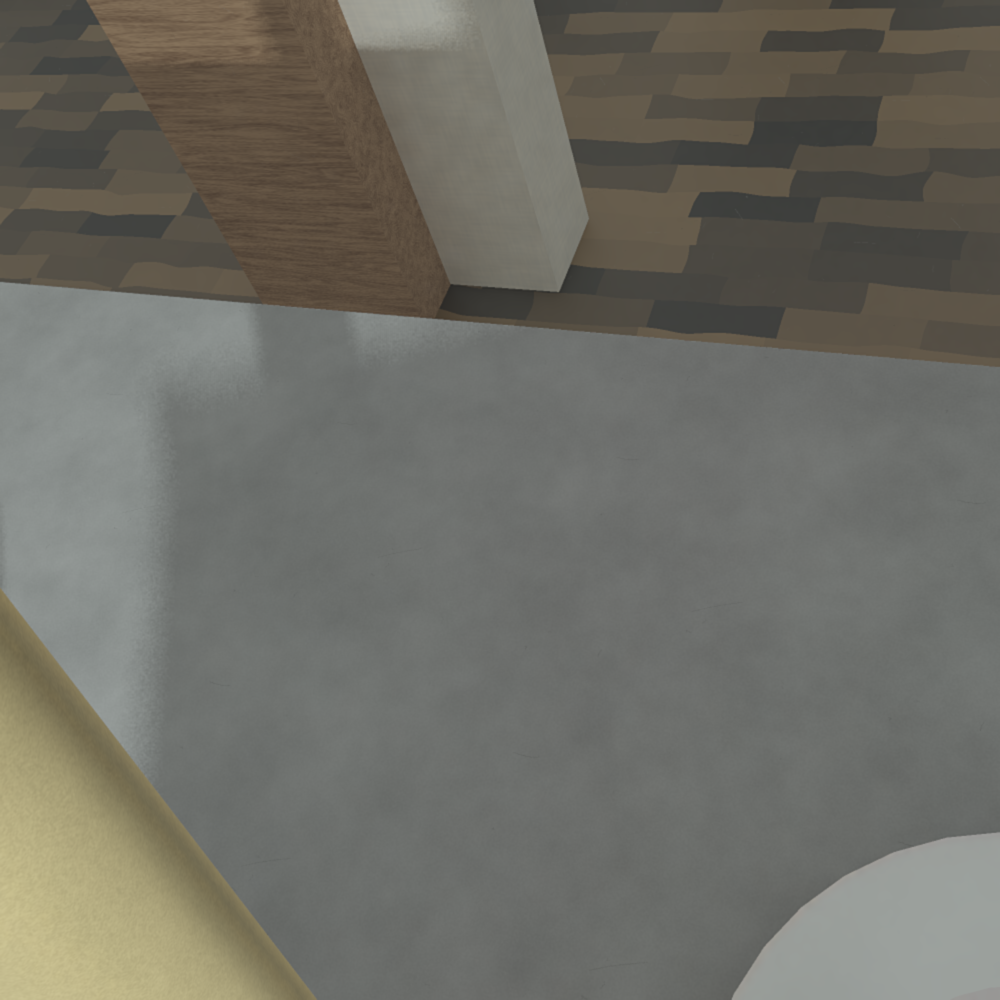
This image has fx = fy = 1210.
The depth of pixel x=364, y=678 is 538 millimeters.
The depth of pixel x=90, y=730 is 154 millimeters.
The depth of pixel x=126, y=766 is 165 millimeters.
